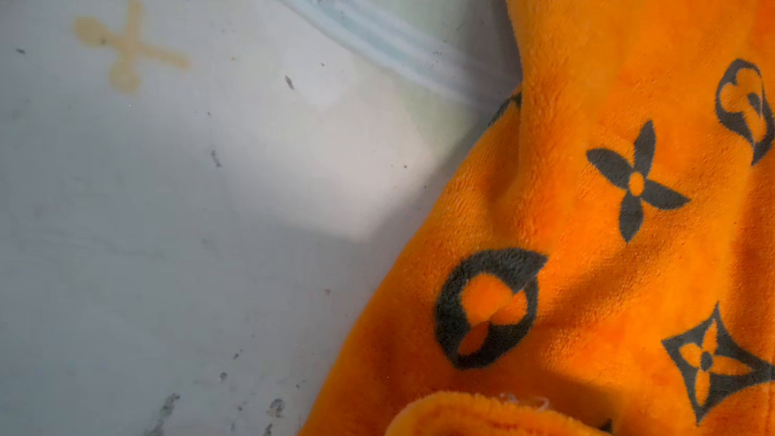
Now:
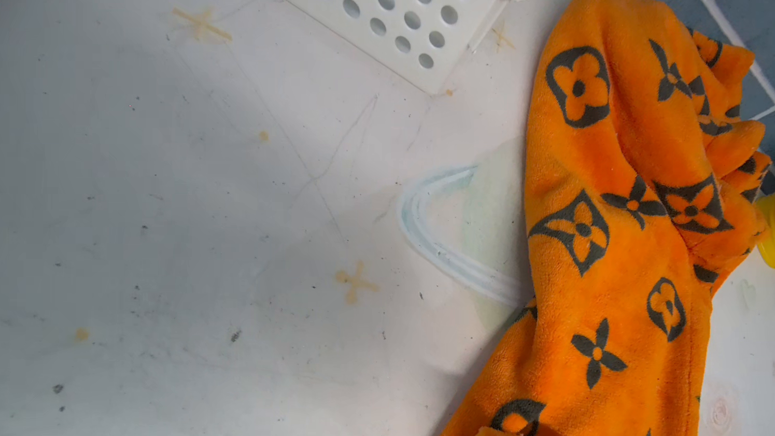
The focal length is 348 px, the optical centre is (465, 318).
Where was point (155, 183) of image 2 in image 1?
out of view
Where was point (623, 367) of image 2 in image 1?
[683, 202]
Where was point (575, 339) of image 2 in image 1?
[598, 155]
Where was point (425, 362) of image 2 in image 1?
[315, 210]
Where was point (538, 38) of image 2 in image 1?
out of view
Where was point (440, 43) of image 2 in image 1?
out of view
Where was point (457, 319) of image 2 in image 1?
[373, 131]
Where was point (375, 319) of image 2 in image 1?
[187, 126]
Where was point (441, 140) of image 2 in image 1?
out of view
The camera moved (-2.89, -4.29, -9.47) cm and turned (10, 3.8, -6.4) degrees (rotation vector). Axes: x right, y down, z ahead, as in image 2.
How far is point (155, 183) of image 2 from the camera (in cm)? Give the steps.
In image 1: out of view, so can't triangulate
Depth by eye ≈ 15.4 cm
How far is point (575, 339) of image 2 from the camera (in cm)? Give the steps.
In image 1: (598, 155)
Lens distortion: small, but non-square pixels can throw off triangulation
Depth by eye ≈ 23.5 cm
